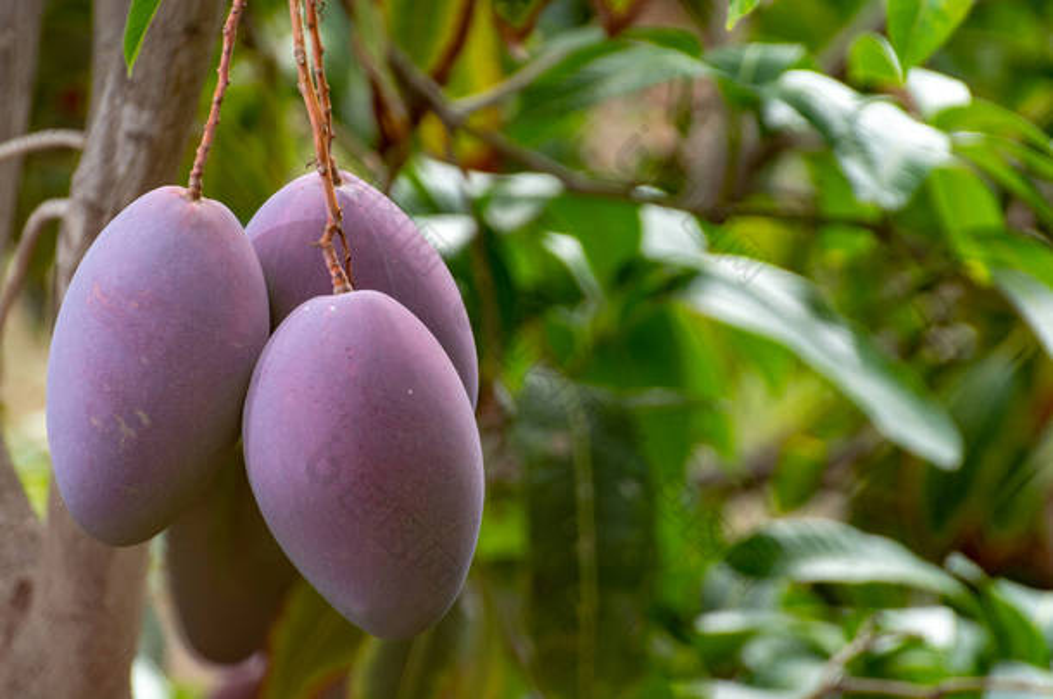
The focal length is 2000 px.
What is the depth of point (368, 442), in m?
0.636
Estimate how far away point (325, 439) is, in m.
0.635
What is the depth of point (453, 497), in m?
0.645
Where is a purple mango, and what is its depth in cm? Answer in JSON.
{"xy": [154, 363], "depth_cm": 64.0}
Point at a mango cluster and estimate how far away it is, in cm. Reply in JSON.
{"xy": [271, 411], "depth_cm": 63.8}
